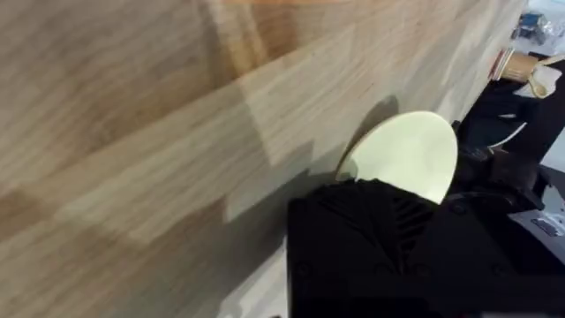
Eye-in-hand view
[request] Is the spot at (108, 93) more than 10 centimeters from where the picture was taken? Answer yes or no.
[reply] No.
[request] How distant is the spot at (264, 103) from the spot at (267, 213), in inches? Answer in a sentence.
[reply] The actual distance between the spot at (267, 213) and the spot at (264, 103) is close to 2 inches.
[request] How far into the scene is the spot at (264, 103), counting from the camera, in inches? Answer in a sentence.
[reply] Relative to the camera, the spot at (264, 103) sits at a depth of 4 inches.
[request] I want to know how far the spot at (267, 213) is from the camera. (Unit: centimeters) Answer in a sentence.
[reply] In camera coordinates, the spot at (267, 213) has a depth of 15 centimeters.
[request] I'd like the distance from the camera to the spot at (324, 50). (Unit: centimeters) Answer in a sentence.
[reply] The spot at (324, 50) lies at roughly 13 centimeters from the camera.
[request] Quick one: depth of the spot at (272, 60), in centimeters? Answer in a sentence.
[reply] The camera is separated from the spot at (272, 60) by 10 centimeters.
